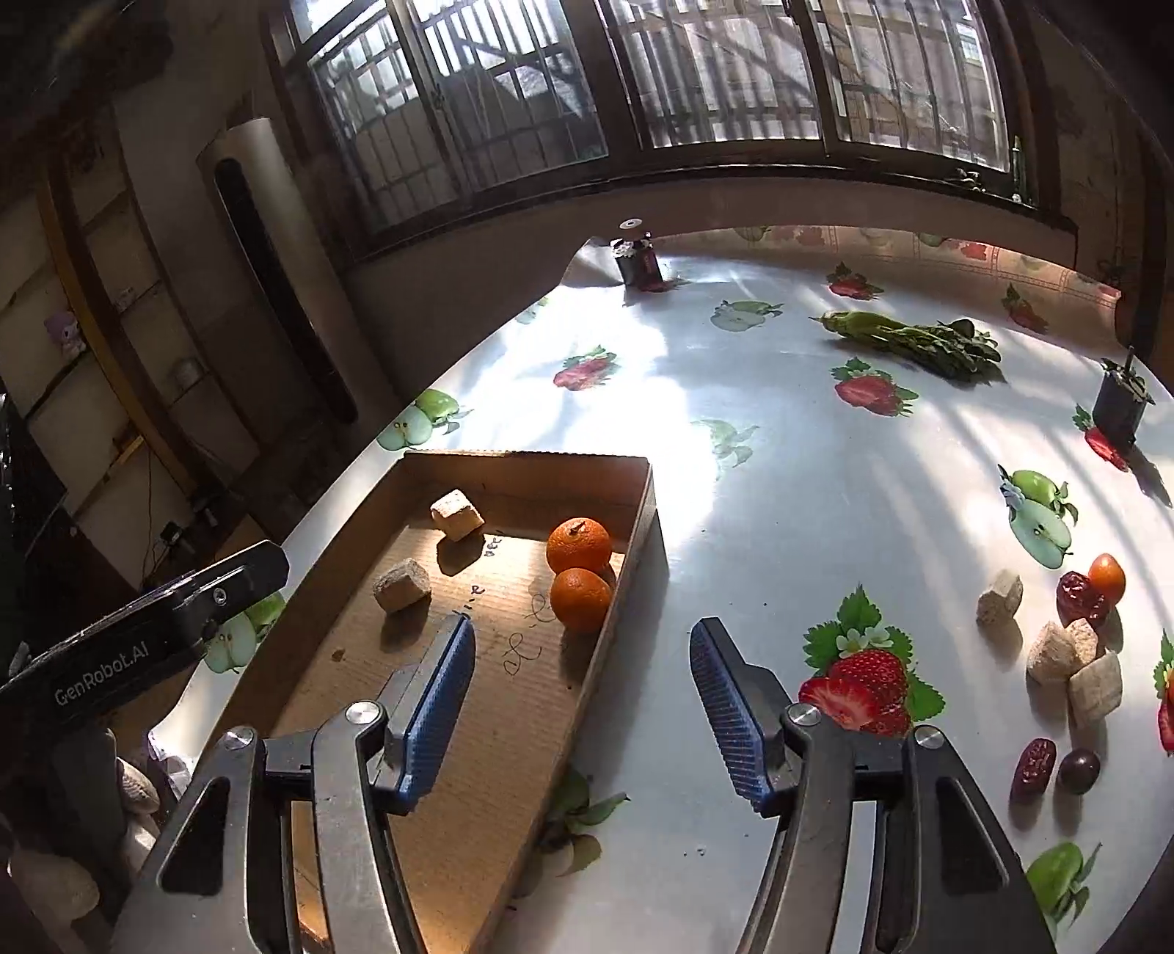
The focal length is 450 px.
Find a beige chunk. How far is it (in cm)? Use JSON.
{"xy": [454, 514], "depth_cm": 28.1}
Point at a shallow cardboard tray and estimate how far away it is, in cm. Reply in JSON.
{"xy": [332, 650], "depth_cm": 25.6}
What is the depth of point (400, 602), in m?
0.256
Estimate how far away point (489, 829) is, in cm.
16.1
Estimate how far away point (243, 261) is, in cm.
122.2
